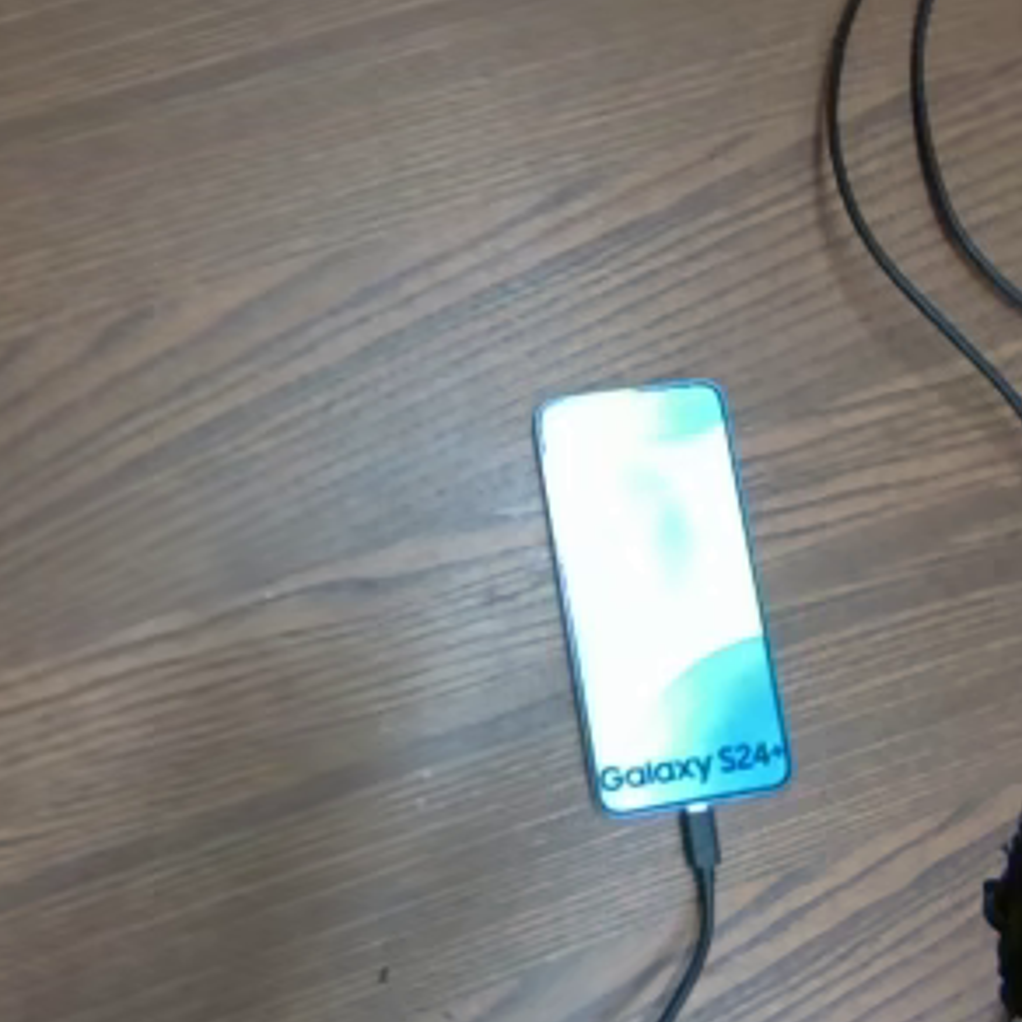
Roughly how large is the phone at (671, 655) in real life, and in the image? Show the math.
True size ≈ 15.9 cm
Edges: (627, 389), (696, 804)
Size in the image = √((696 − 627)² + (804 − 389)²) = 421 px
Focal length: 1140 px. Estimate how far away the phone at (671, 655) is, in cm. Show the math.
Depth = focal length × true size / size in the image = 1140 × 15.9 / 421 = 43.1 cm
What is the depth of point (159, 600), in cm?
42.5
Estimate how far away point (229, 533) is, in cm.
43.2
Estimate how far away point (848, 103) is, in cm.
48.8
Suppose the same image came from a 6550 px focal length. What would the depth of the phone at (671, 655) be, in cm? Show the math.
Depth = focal length × true size / size in the image = 6550 × 15.9 / 421 = 247.4 cm
